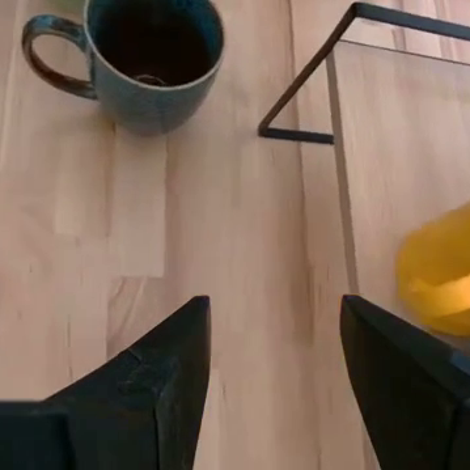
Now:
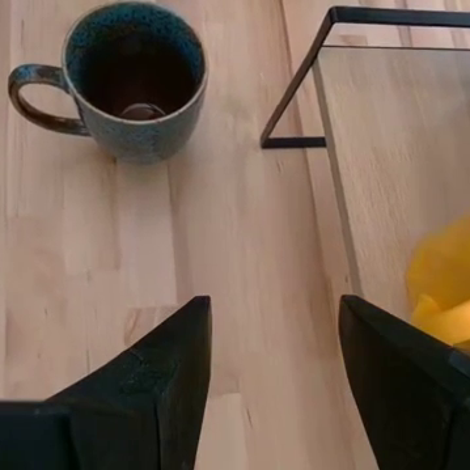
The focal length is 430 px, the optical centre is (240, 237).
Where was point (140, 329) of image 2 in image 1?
[125, 298]
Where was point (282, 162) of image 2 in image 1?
[276, 153]
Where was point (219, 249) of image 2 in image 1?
[209, 228]
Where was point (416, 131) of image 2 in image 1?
[416, 131]
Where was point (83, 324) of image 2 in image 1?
[67, 287]
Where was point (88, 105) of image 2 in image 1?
[105, 63]
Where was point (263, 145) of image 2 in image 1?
[261, 134]
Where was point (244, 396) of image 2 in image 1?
[221, 372]
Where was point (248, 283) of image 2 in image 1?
[234, 264]
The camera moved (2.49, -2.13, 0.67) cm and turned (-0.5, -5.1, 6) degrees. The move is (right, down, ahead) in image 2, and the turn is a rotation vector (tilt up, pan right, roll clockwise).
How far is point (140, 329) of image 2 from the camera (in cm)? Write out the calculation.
Same point in image 1: (125, 298)
Lens distortion: small
Without the rotation = (125, 298) rotated by (0.5, 5.1, -6) degrees = (172, 303)
Shift in x = 172 - 140 = 32 px
Pixels from centre = 172 - 240 = -68 px
Depth = (focal length * move right - pixels from centre * move ahead) / shift = (430 * 2.49 - (-68) * 0.67) / 32 = (1070.7 - (-45.56)) / 32 = 1116.26 / 32 = 34.9 cm
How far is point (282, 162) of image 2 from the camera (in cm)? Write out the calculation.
Same point in image 1: (276, 153)
Lens distortion: small
Without the rotation = (276, 153) rotated by (0.5, 5.1, -6) degrees = (306, 143)
Shift in x = 306 - 282 = 24 px
Pixels from centre = 306 - 240 = 66 px
Depth = (focal length * move right - pixels from centre * move ahead) / shift = (430 * 2.49 - 66 * 0.67) / 24 = (1070.7 - 44.22) / 24 = 1026.48 / 24 = 42.8 cm
